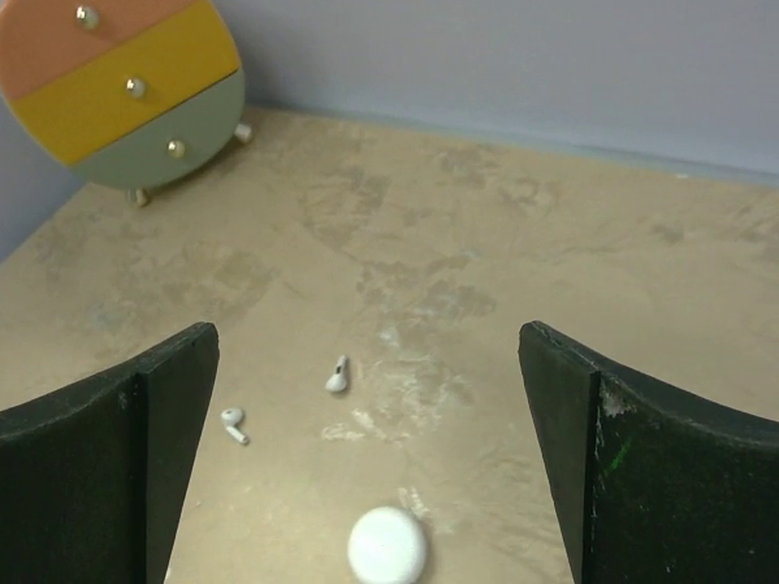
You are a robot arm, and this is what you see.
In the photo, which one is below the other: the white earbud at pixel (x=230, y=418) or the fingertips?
the white earbud at pixel (x=230, y=418)

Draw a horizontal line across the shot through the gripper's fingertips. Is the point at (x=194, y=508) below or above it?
below

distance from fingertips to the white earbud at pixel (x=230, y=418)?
29.6cm

